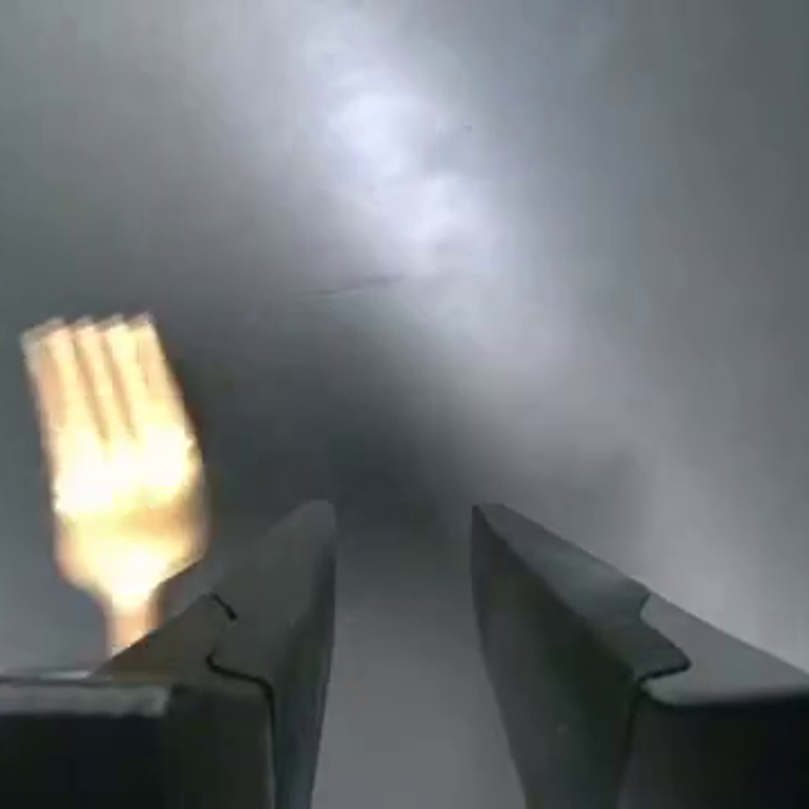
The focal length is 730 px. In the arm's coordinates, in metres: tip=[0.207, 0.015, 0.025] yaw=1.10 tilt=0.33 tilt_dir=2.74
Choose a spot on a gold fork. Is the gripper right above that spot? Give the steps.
Gold fork: pixel (120, 448)
Spot straight below the gripper: (396, 498)
Offset right in the image ≈ -0.052 m
Offset up in the image ≈ 0.010 m
Image right, in the arm's axes = (cos(yaw), sin(yaw)) = (cos(1.10), sin(1.10)) = (0.454, 0.891)
Image up, in the arm's axes = (-sin(yaw), cos(yaw)) = (-0.891, 0.454)
Move = offset right × image right + offset up × image up = -0.052 × (0.454, 0.891) + 0.010 × (-0.891, 0.454) = (-0.033, -0.042) m
Goal = tip + move = (0.207, 0.015) + (-0.033, -0.042) = (0.174, -0.027) m
Length of the move = √((-0.033)² + (-0.042)²) = 0.053 m
Lined up (within 0.02 m)? 0.053 ≥ 0.02, so no
